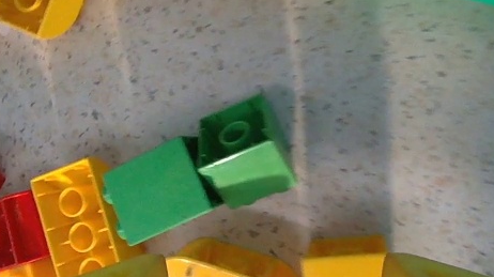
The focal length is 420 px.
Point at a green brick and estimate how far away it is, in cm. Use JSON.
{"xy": [243, 158], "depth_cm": 16.1}
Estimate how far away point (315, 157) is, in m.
0.185
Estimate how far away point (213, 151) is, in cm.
17.2
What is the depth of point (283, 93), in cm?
18.9
